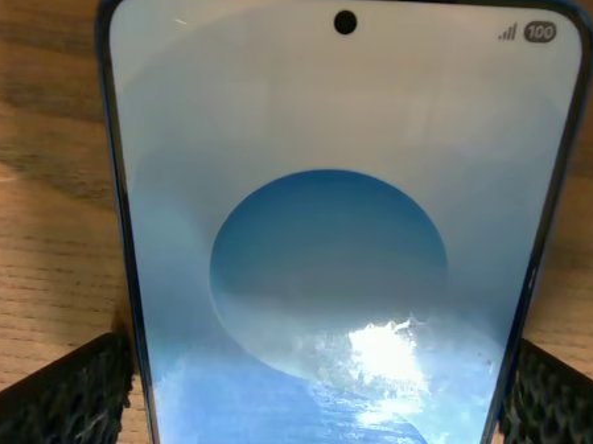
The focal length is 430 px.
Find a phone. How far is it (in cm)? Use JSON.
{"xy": [344, 115], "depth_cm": 6.8}
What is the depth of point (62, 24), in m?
0.071
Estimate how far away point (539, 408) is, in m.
0.078
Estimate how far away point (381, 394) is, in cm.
8.8
